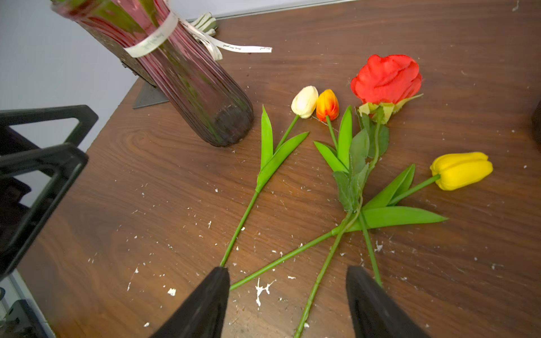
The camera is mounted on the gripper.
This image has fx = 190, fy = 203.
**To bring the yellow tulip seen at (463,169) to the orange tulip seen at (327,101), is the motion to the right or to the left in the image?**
Left

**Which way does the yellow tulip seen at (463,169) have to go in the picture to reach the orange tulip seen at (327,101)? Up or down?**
Up

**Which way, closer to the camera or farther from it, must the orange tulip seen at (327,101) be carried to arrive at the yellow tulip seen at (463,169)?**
Closer

